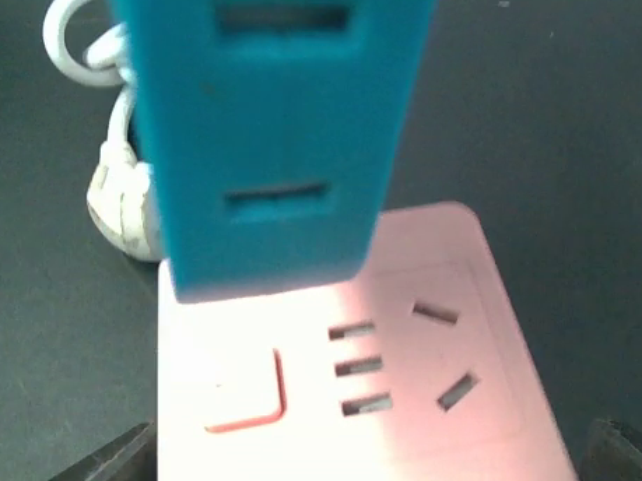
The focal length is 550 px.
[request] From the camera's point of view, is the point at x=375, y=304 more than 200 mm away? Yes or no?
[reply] no
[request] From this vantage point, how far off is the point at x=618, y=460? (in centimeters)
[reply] Roughly 7.7 cm from the viewpoint.
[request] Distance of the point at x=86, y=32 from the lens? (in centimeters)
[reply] Around 28.7 cm.
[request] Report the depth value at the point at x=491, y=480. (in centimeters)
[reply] The point at x=491, y=480 sits about 7.3 cm away.
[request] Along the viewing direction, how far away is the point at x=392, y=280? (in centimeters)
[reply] I'd say 9.2 cm.
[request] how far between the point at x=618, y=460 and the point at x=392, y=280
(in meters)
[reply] Around 0.044 m.
